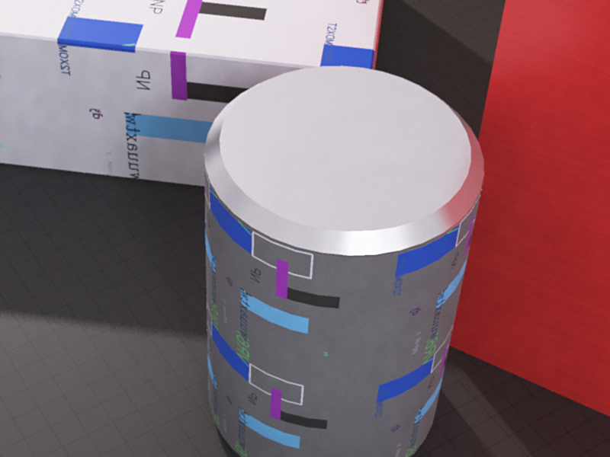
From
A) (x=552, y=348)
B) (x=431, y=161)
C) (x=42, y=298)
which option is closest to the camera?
(x=431, y=161)

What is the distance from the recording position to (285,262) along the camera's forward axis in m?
0.295

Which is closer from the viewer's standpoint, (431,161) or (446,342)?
(431,161)

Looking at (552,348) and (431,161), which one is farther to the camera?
(552,348)

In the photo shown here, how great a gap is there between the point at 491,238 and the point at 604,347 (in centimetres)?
5.0

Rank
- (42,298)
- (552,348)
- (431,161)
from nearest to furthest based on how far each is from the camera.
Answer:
1. (431,161)
2. (552,348)
3. (42,298)

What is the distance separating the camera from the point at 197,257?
0.432 m

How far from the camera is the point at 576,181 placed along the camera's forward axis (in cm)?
33.7

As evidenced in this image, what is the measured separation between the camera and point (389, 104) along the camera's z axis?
1.064ft

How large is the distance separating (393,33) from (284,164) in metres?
0.246

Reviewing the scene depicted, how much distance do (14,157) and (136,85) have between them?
65mm

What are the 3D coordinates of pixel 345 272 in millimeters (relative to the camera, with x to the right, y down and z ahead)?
(10, 11, 293)

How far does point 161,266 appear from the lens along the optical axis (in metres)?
0.428

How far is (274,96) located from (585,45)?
8.3 centimetres

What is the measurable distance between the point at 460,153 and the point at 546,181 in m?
0.043

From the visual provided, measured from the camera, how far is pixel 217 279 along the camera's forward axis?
324mm

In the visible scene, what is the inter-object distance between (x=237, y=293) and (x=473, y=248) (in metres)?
0.092

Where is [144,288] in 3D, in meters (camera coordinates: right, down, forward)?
(-0.057, 0.021, 0.420)

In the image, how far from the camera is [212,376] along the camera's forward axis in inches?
14.25

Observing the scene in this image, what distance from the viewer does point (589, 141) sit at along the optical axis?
0.326 metres

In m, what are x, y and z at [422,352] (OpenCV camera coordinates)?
(0.033, 0.034, 0.329)

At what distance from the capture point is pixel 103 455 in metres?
0.370

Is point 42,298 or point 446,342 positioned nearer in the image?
point 446,342
